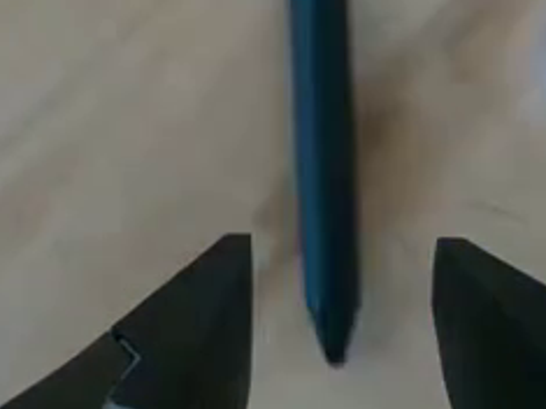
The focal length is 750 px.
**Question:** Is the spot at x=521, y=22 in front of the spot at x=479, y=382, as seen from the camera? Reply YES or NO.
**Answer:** NO

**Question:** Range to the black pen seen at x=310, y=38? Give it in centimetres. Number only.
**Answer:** 12.3

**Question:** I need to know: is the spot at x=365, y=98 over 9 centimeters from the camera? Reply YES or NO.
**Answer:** YES

